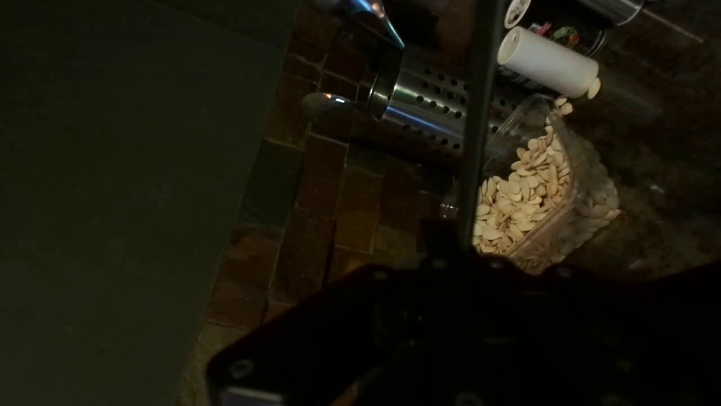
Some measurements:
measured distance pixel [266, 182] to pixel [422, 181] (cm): 19.0
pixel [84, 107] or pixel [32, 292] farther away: pixel [84, 107]
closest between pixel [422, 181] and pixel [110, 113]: pixel [110, 113]
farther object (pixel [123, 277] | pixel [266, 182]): pixel [266, 182]
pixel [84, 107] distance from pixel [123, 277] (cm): 18.1
